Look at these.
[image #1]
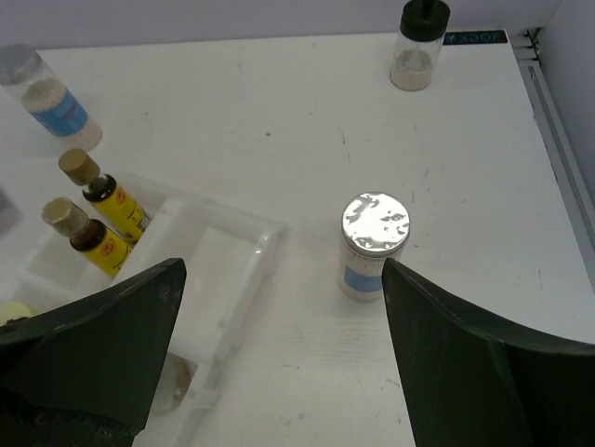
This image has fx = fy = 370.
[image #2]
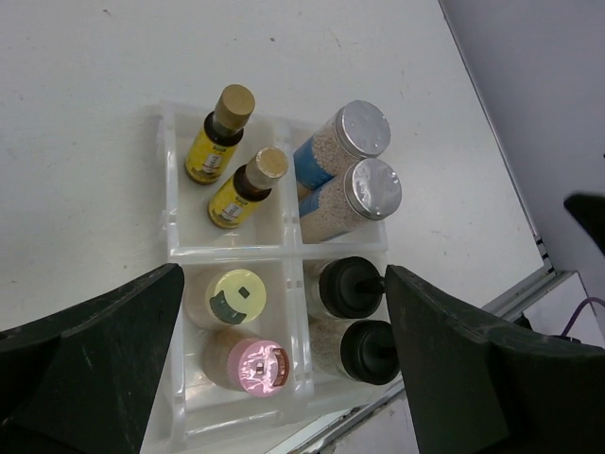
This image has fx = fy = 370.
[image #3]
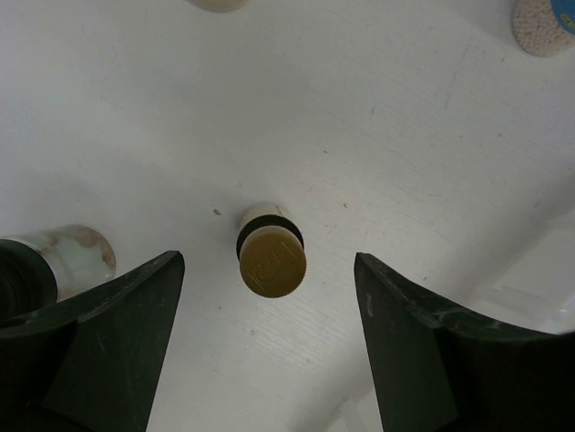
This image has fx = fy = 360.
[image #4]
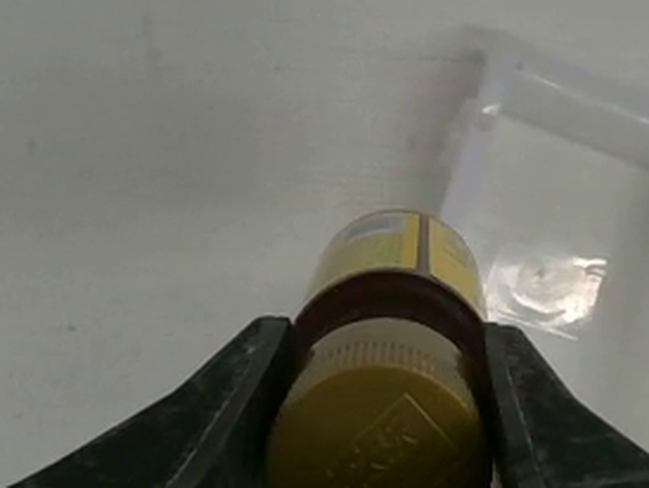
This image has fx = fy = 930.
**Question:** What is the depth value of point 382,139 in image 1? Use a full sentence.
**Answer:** Point 382,139 in image 1 sits 524 mm from the camera.

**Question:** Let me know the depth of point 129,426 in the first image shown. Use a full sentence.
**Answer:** In camera coordinates, point 129,426 in the first image shown has a depth of 103 mm.

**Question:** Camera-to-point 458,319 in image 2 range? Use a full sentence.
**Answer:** Looking through the camera, point 458,319 in image 2 is about 88 mm away.

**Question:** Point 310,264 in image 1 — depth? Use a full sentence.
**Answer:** From where the picture was taken, point 310,264 in image 1 is about 449 mm away.

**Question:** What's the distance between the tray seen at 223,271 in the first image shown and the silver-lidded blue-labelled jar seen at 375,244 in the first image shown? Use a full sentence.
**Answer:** The segment joining the tray seen at 223,271 in the first image shown and the silver-lidded blue-labelled jar seen at 375,244 in the first image shown has a length of 224 mm.

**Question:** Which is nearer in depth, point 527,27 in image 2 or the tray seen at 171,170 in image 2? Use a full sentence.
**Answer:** Checking point 527,27 in image 2 against the tray seen at 171,170 in image 2, the one with less depth is the tray seen at 171,170 in image 2.

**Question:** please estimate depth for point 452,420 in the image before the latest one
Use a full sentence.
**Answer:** Measured from the camera, point 452,420 in the image before the latest one is 69 mm away.

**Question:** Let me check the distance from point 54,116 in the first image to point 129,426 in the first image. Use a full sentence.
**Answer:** The actual distance between point 54,116 in the first image and point 129,426 in the first image is close to 524 mm.

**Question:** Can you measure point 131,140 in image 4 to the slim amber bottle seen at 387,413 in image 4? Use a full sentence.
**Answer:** The real-world distance between point 131,140 in image 4 and the slim amber bottle seen at 387,413 in image 4 is approximately 337 mm.

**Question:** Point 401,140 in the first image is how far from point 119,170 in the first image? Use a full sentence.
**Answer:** Measured in 3D, the distance from point 119,170 in the first image to point 401,140 in the first image is 414 mm.

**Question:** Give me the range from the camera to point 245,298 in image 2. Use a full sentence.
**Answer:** The range from the camera to point 245,298 in image 2 is 316 mm.

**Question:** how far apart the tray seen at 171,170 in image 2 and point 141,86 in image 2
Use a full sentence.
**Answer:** distance from the tray seen at 171,170 in image 2 to point 141,86 in image 2 is roughly 152 mm

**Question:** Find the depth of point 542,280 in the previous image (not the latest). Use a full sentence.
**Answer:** Relative to the camera, point 542,280 in the previous image (not the latest) sits at a depth of 313 mm.

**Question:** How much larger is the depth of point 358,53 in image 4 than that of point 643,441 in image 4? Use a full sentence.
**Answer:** With point 643,441 in image 4 set to zero depth, point 358,53 in image 4 sits at 73 mm.

